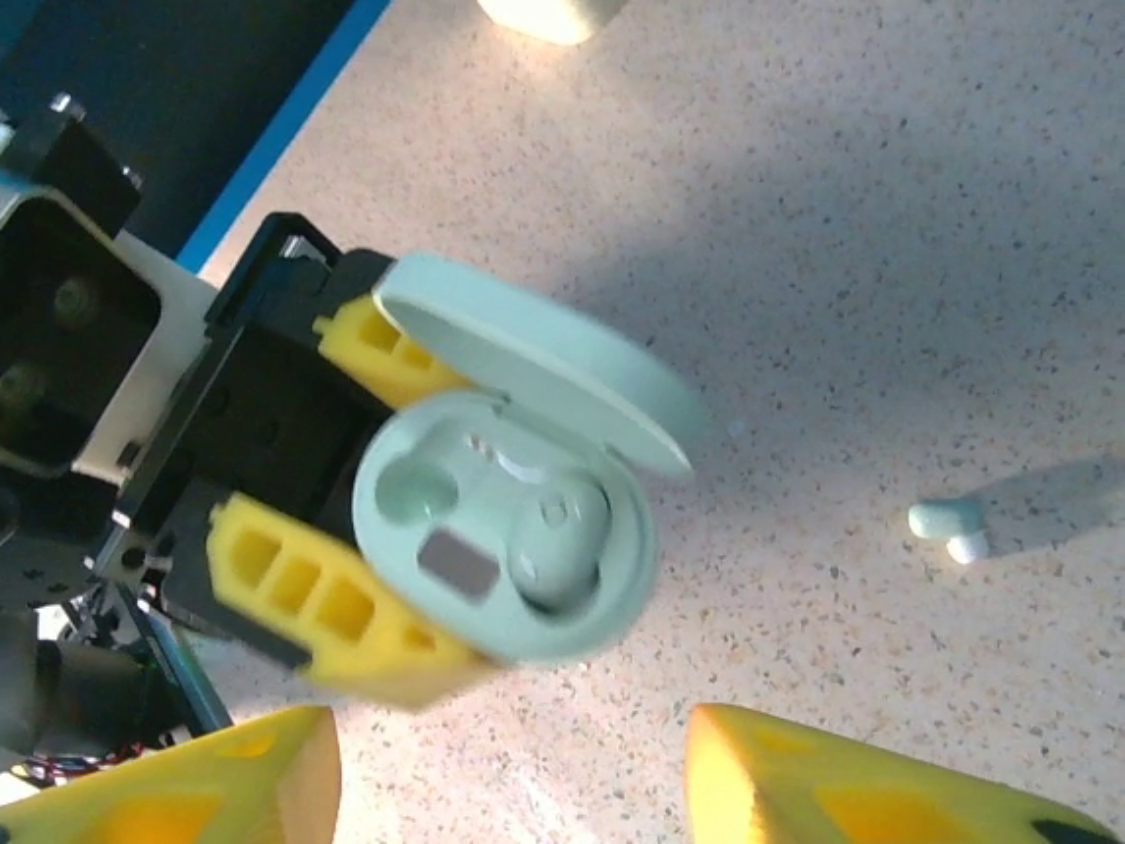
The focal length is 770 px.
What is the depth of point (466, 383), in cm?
15.0
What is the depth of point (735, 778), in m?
0.075
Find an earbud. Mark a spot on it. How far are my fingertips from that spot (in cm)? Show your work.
Where the fingertips would meet: at (511, 744), depth ~ 9.3 cm
Earbud: at (560, 530), depth ~ 12.7 cm
Ahead = object depth - fingertip depth = 12.7 - 9.3 = 3.4 cm
Right of the fingertips ~ 0.9 cm
Down from the fingertips ~ -2.3 cm
Straight-line distance = sqrt(ahead**2 + right**2 + down**2) = sqrt(3.4**2 + 0.9**2 + (-2.3)**2) = 4.2 cm
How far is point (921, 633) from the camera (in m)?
0.264
